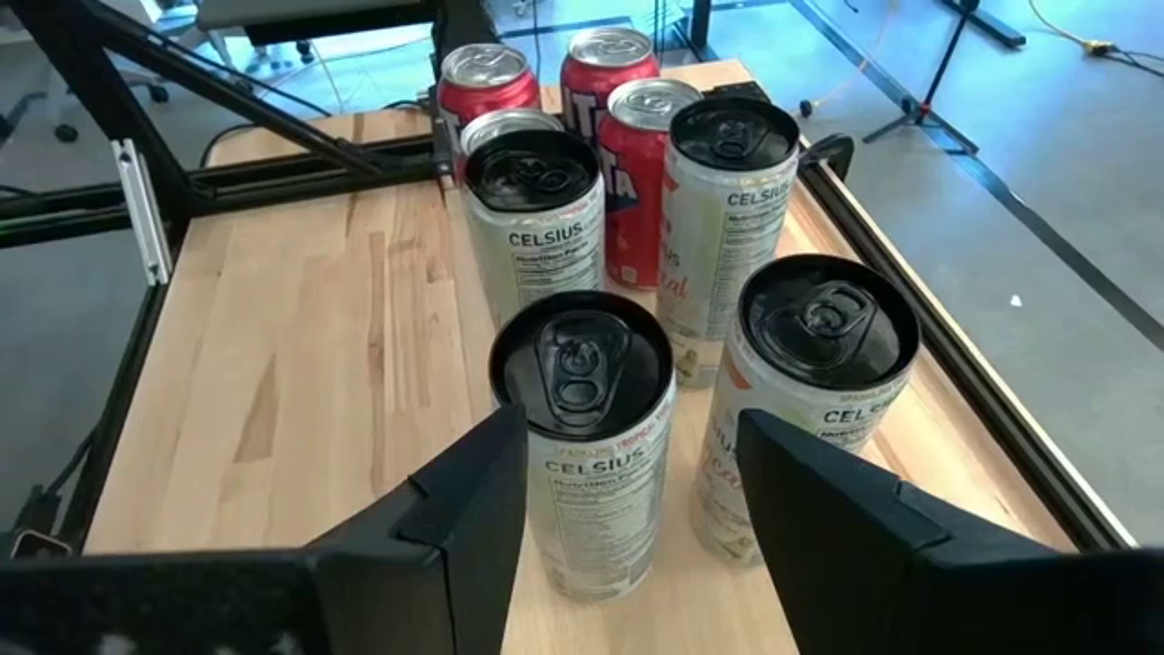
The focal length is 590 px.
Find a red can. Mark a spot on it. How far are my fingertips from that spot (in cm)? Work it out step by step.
Where the fingertips would meet: at (650, 427), depth ≈ 10.9 cm
Red can: at (648, 100), depth ≈ 32.8 cm
Forward = object depth − fingertip depth = 32.8 − 10.9 = 21.9 cm
Right of the fingertips ≈ 2.0 cm
Down from the fingertips ≈ -14.5 cm
Distance = √(forward² + right² + down²) = √(21.9² + 2.0² + (-14.5)²) = 26.3 cm
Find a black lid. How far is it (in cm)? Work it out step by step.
Pixel: (531, 171)
Edge pixels: (466, 171), (597, 171)
Apparent size = 597 − 466 = 131 px
Actual size ≈ 5.3 cm
Depth = focal length × actual size ÷ apparent size = 590 × 5.3 ÷ 131 = 23.9 cm
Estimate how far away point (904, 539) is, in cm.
6.1
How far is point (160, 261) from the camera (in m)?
0.632
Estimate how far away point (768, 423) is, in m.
0.097
